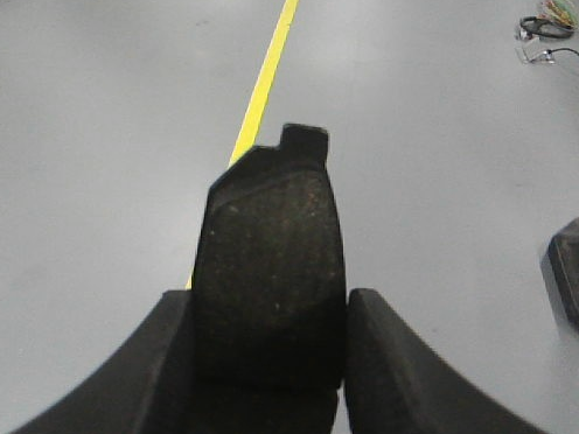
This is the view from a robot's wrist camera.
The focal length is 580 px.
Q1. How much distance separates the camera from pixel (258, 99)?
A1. About 1969 mm.

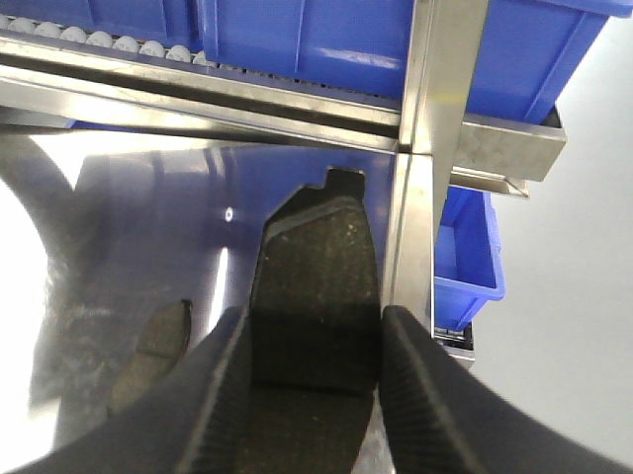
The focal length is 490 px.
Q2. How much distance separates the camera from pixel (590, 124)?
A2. About 2076 mm.

